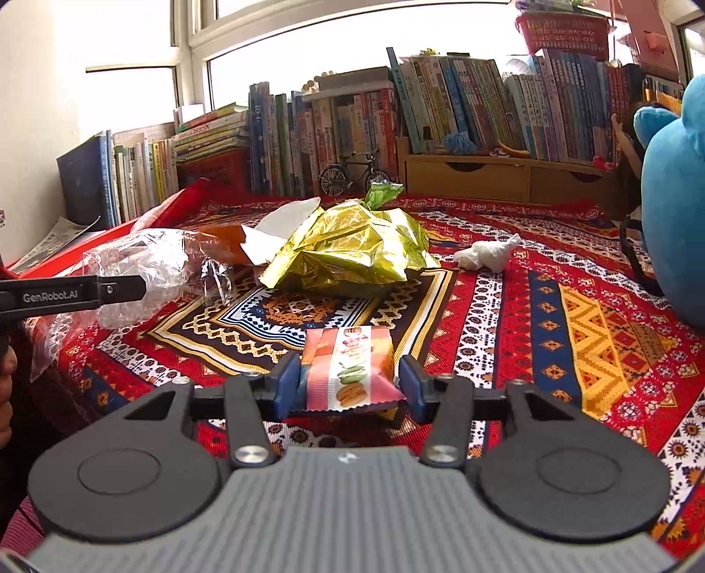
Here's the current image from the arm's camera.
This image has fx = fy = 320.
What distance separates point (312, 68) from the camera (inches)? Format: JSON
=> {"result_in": 30.9}
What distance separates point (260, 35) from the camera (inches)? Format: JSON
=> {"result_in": 30.3}
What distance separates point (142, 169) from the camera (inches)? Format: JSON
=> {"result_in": 25.8}
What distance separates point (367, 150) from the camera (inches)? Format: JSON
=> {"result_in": 25.7}
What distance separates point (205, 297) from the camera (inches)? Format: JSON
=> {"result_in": 11.7}
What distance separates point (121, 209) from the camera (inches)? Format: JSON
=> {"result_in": 23.5}
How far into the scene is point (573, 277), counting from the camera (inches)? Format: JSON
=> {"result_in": 10.6}
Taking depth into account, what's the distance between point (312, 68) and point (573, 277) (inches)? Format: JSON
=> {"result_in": 33.5}
